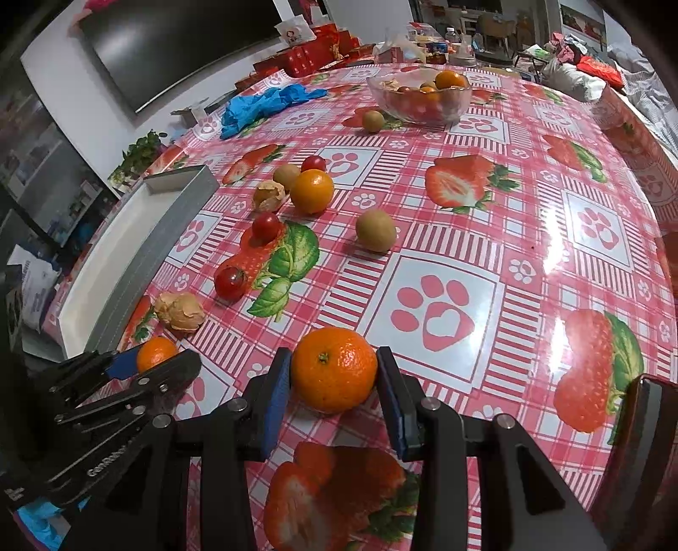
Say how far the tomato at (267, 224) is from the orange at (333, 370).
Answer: 5.3 in
